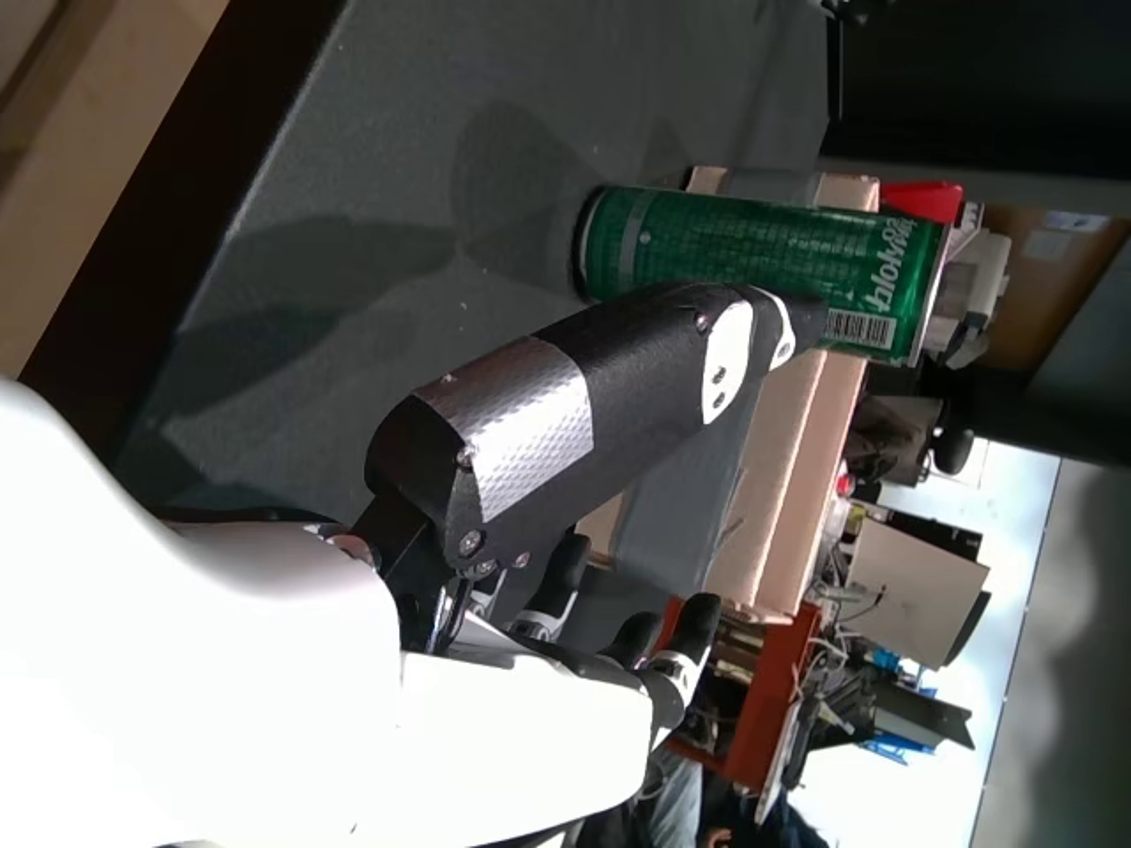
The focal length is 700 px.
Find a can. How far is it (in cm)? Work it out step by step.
Pixel: (760, 265)
Endpoints: (579, 220), (933, 297)
Span in pixels = sqrt((933 - 579)^2 + (297 - 220)^2) = 362 px
Actual span: about 13.0 cm
Depth = focal length * actual span / span in pixels = 700 * 13.0 / 362 = 25.1 cm
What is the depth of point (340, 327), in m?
0.176
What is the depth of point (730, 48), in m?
0.377
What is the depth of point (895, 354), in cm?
24.0
